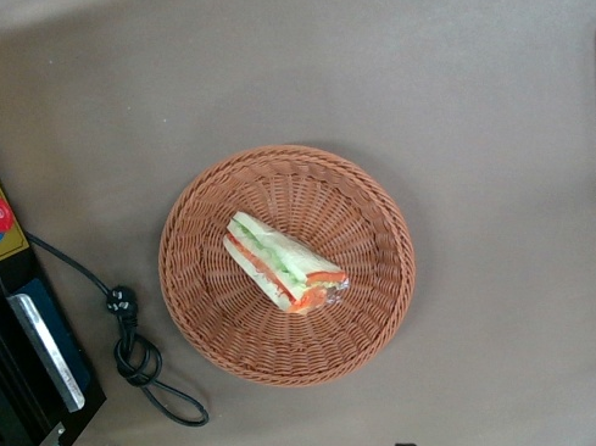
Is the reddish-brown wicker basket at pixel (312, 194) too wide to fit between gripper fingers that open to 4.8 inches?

yes

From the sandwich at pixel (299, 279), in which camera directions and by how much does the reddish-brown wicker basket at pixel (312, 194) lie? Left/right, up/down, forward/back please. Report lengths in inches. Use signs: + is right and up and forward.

(0.4, 3.9, 3.3)

